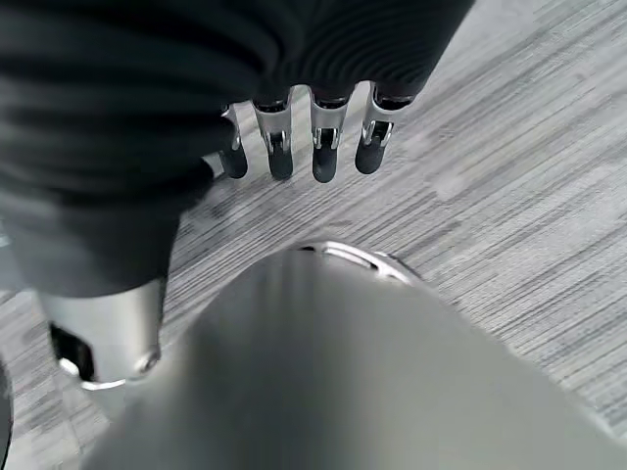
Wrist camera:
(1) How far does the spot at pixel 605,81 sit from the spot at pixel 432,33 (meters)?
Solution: It comes to 0.651 m.
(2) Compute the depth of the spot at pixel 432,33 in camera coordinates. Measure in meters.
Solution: Depth: 0.071 m.
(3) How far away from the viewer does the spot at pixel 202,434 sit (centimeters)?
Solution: Approximately 12.4 cm.
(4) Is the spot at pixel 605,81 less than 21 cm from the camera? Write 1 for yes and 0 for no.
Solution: 0
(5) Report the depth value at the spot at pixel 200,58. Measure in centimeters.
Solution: Estimated at 5.2 cm.
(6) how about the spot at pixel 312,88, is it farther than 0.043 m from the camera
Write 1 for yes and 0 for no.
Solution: 1
